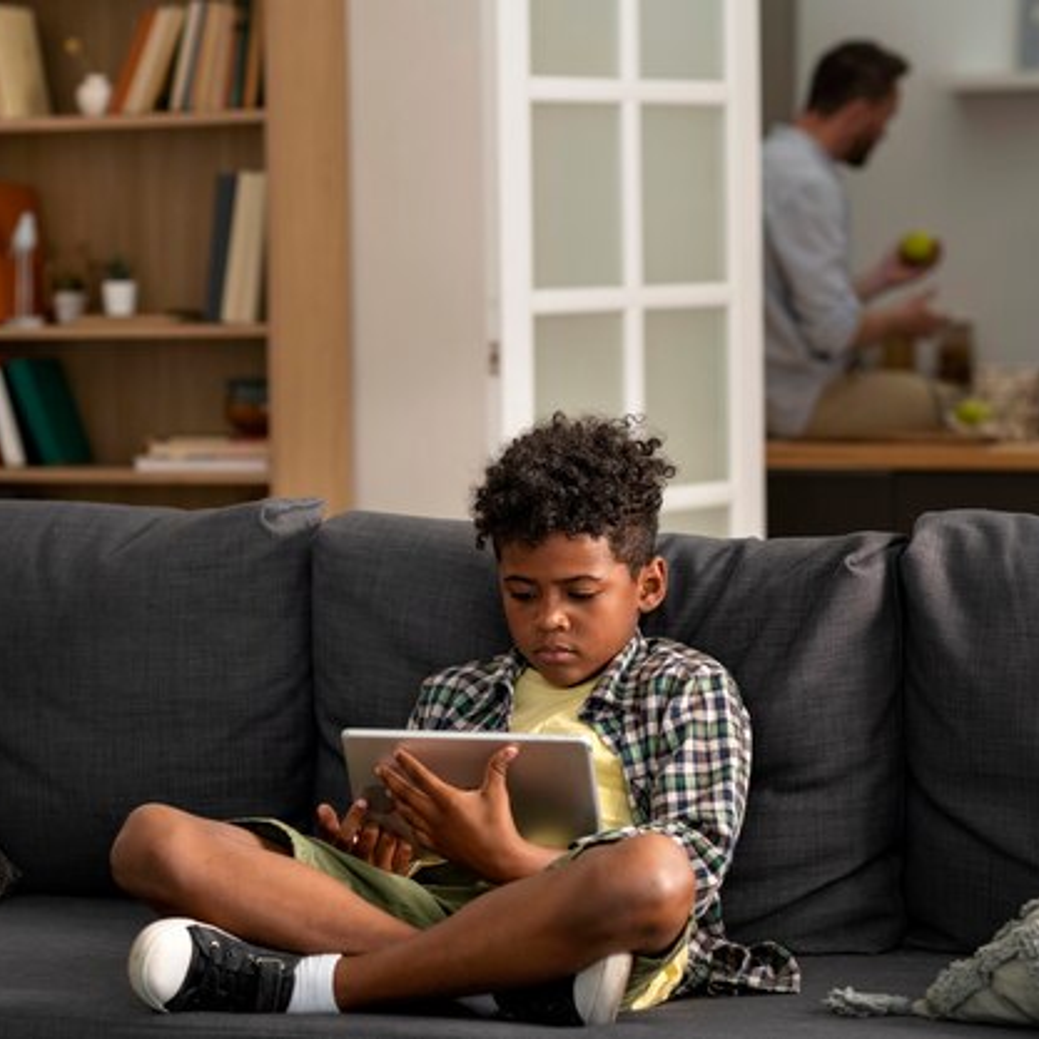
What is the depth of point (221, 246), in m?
5.41
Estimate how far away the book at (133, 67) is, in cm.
544.1
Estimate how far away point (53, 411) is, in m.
5.62
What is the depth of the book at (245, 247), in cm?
539.8
